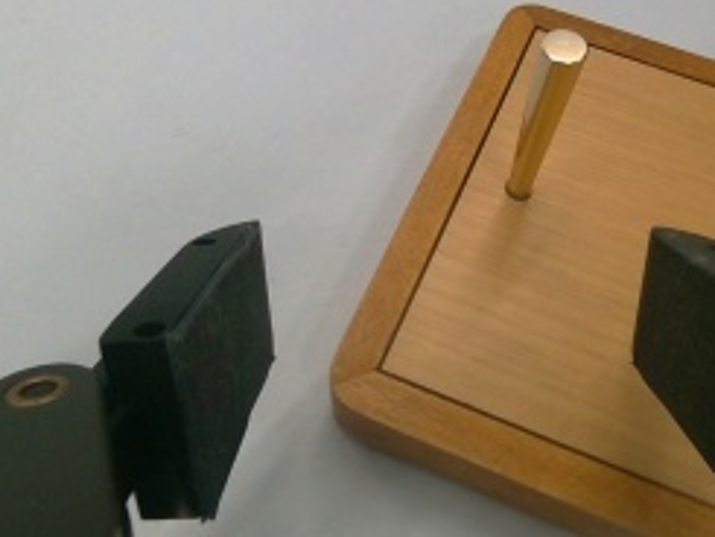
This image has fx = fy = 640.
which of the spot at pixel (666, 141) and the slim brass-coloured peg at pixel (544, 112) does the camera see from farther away spot at pixel (666, 141)
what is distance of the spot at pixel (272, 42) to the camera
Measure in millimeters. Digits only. 190
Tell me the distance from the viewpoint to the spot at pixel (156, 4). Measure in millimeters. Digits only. 198
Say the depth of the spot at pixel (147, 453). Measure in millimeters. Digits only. 76
